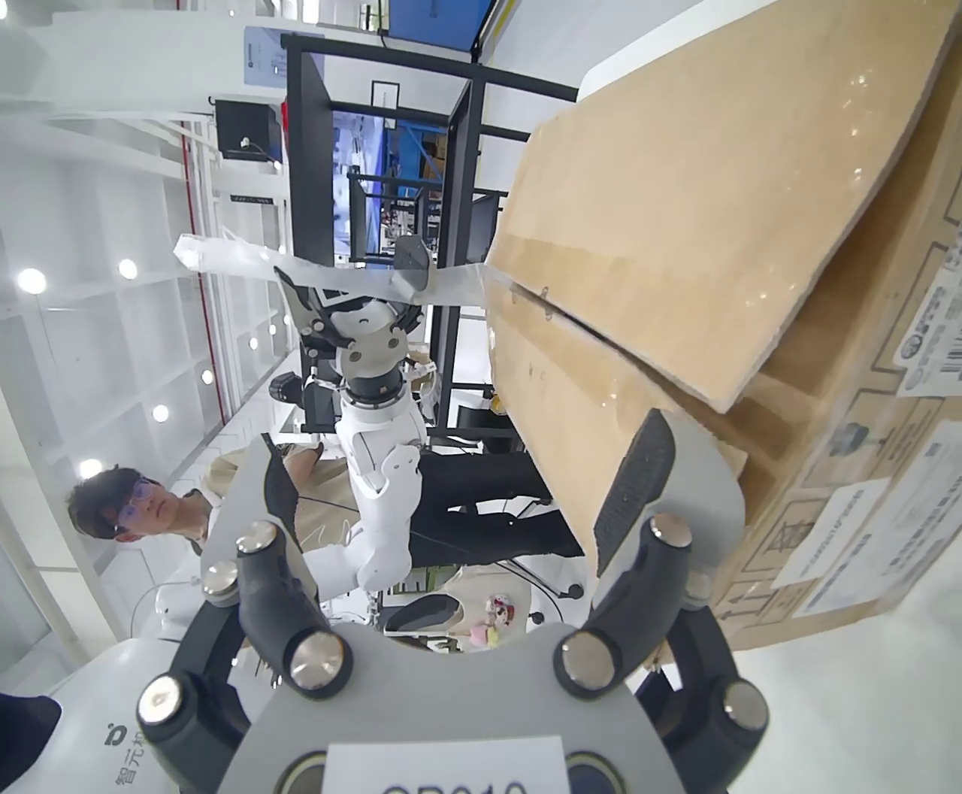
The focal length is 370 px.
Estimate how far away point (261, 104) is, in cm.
279.5
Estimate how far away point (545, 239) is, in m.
0.223
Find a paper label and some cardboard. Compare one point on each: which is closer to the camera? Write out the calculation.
Paper label: pixel (499, 765), depth ≈ 4.8 cm
Cardboard: pixel (749, 147), depth ≈ 9.7 cm
Compare the depths: 4.8 < 9.7
Closer to the camera: paper label
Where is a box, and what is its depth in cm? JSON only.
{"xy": [843, 412], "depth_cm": 9.2}
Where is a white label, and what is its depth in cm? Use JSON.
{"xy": [850, 505], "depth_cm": 11.4}
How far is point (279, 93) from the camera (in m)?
2.765
